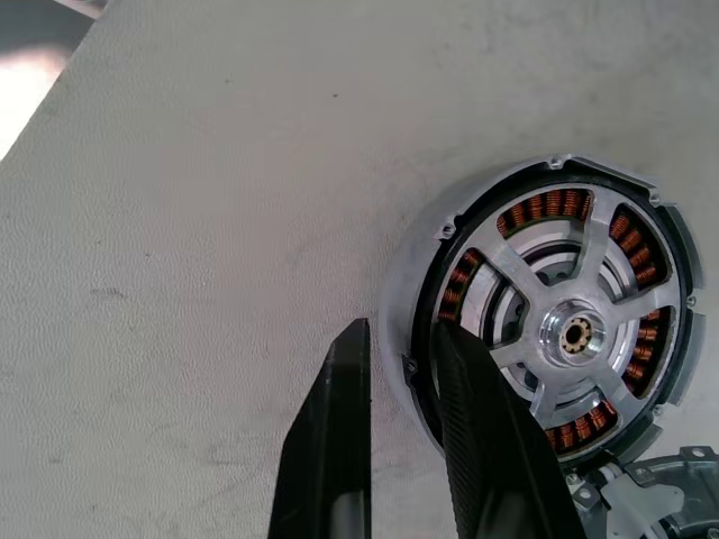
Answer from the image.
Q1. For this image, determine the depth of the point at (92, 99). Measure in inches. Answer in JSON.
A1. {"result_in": 4}

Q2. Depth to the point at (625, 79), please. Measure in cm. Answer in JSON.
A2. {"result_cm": 15}

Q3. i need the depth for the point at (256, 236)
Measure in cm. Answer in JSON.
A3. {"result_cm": 12}

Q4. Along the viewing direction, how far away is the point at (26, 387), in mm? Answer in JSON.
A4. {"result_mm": 108}

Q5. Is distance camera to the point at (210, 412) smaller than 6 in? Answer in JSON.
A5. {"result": true}

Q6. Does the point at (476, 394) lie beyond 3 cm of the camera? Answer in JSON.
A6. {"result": true}

